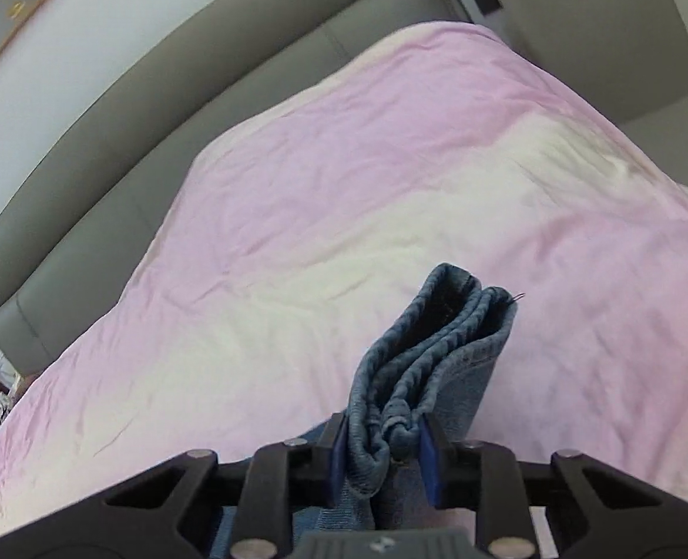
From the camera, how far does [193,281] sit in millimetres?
707

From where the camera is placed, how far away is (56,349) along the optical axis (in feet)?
3.948

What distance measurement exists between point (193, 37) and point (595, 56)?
92.1 centimetres

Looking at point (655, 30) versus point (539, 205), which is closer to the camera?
point (539, 205)

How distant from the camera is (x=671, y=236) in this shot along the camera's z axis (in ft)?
1.053

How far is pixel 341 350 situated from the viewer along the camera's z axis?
0.419 metres

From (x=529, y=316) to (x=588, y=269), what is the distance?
7.3 centimetres

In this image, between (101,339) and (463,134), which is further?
(101,339)

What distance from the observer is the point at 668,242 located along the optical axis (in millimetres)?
319

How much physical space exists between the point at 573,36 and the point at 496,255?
26.12 inches

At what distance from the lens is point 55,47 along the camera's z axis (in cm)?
101.0

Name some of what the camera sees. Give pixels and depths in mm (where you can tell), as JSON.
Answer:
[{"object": "grey chair", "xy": [654, 41], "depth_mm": 705}, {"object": "grey headboard", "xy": [155, 76], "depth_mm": 946}, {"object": "pants", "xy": [436, 347]}]

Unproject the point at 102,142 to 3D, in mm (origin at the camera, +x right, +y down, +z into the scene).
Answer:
(-652, -377, 1009)

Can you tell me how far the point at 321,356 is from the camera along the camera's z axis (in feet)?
1.409

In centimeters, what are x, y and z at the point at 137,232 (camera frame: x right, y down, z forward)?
(-54.3, -13.2, 105.9)

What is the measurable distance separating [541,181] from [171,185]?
0.872 meters

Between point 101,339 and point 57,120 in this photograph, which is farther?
point 57,120

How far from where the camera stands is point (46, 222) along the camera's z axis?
1.093 metres
